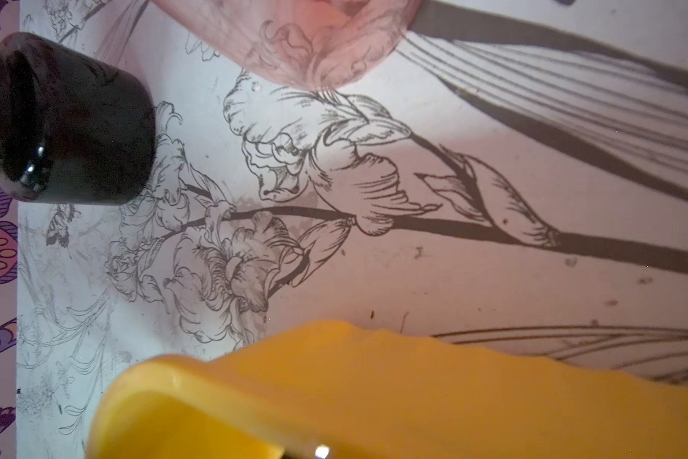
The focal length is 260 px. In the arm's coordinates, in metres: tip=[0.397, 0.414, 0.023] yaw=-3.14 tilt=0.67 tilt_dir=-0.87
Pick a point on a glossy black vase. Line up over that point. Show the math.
Glossy black vase: pixel (77, 110)
Spot straight below the gripper: (373, 359)
Gap right in the image ≈ -0.162 m
Gap up in the image ≈ 0.110 m
Image right, in the arm's axes = (cos(yaw), sin(yaw)) = (cos(-3.14), sin(-3.14)) = (-1.000, -0.002)
Image up, in the arm's axes = (-sin(yaw), cos(yaw)) = (0.002, -1.000)
Move = gap right × image right + gap up × image up = -0.162 × (-1.000, -0.002) + 0.110 × (0.002, -1.000) = (0.162, -0.110) m
New position = tip + move = (0.397, 0.414) + (0.162, -0.110) = (0.559, 0.304) m
Distance to move = √(0.162² + (-0.110)²) = 0.196 m
Lined up before the move (within 0.02 m)? 0.196 ≥ 0.02, so no
